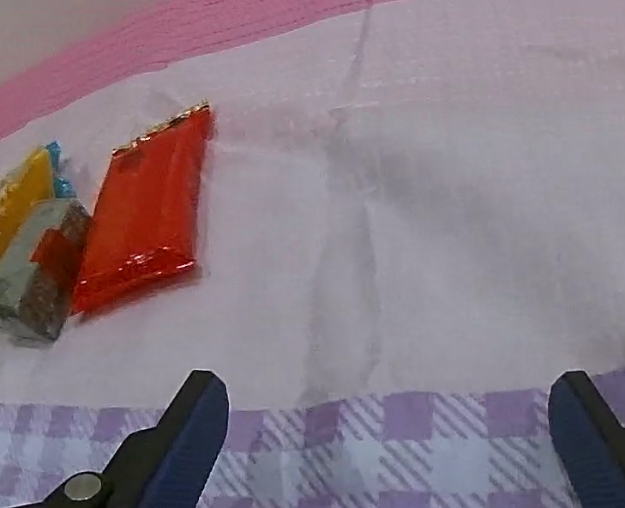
In this picture, how far from the camera is the point at (567, 299)? Roughly is fine. 13 centimetres
In this picture, how far from the camera is the point at (153, 316)? Roughly is fine. 19 centimetres
In this picture, how far from the camera is the point at (81, 291)? Roughly is fine. 20 centimetres
In this picture, how far from the camera is the point at (530, 9)? Roughly is fine. 24 centimetres
In this picture, how far from the camera is the point at (159, 235)? Roughly is fine. 20 centimetres
In this picture, how far from the camera is the point at (315, 479)? Roughly is fine. 13 centimetres
I want to know how far the point at (107, 201) is from the camera. Roughly is fine. 23 centimetres
